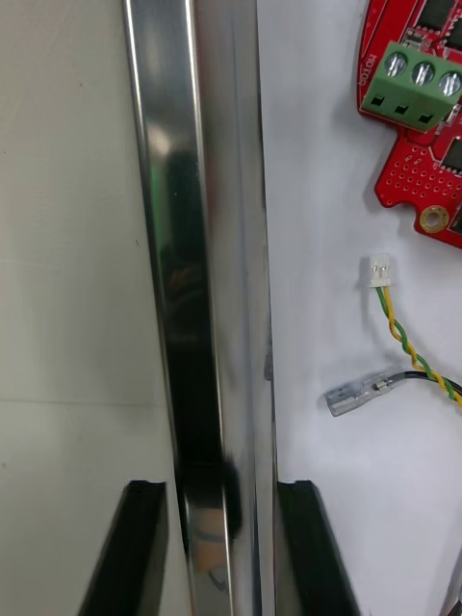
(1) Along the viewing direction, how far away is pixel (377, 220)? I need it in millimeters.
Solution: 91 millimeters.
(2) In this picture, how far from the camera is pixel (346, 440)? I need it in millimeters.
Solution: 110 millimeters.
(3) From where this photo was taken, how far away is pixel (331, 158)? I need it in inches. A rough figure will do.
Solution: 3 inches.
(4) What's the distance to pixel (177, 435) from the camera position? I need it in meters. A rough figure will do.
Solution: 0.08 meters.
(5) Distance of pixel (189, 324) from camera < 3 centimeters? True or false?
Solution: False.
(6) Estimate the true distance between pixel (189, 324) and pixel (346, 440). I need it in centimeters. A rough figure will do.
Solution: 7 centimeters.
